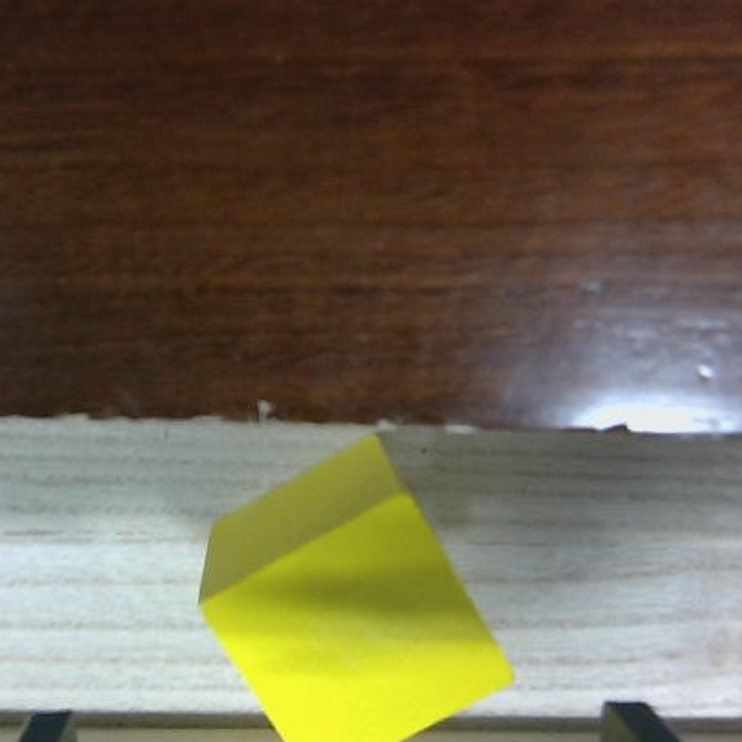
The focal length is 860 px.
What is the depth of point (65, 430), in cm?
22.0
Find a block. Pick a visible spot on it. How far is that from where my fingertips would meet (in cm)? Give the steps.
Where the fingertips would meet: pixel (332, 725), depth ≈ 16.0 cm
Block: pixel (354, 628), depth ≈ 17.8 cm
Forward = object depth − fingertip depth = 17.8 − 16.0 = 1.8 cm
Right of the fingertips ≈ 0.6 cm
Down from the fingertips ≈ -1.4 cm
Total distance = √(forward² + right² + down²) = √(1.8² + 0.6² + (-1.4)²) = 2.4 cm
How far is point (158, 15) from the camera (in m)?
0.117
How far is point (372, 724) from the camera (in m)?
0.183
